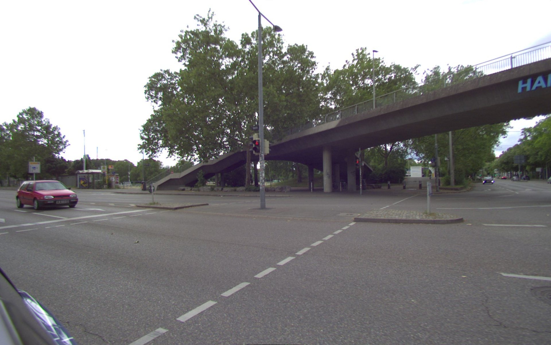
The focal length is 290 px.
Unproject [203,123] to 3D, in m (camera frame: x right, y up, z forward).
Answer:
(-6.10, 4.20, 25.83)

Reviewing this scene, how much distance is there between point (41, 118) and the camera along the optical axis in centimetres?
5320

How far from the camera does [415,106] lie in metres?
18.3

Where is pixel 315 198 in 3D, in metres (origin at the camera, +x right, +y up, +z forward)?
(3.26, -1.94, 20.99)

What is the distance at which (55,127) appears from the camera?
54.3 m

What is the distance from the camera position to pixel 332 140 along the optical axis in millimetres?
24647

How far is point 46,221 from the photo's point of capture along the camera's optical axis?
10477mm

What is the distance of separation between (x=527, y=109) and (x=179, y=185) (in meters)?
32.5

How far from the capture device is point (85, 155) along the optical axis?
44990 millimetres

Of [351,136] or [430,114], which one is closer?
[430,114]

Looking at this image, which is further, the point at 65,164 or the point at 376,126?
the point at 65,164

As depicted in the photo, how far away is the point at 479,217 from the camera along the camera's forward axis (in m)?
9.29

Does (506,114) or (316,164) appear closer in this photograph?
(506,114)

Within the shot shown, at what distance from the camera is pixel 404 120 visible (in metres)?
19.4

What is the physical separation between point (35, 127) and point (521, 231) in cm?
6595

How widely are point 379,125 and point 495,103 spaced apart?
22.3 feet

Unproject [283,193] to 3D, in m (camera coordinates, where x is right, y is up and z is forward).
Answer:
(1.16, -1.99, 26.07)

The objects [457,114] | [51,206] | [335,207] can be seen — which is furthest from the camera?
[457,114]

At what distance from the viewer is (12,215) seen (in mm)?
12671

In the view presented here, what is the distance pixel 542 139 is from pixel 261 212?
3439 inches

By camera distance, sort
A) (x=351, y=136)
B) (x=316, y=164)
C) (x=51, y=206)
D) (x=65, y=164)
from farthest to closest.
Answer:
(x=65, y=164) → (x=316, y=164) → (x=351, y=136) → (x=51, y=206)

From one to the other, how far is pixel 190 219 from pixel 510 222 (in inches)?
389

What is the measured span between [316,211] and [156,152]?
35.3 meters
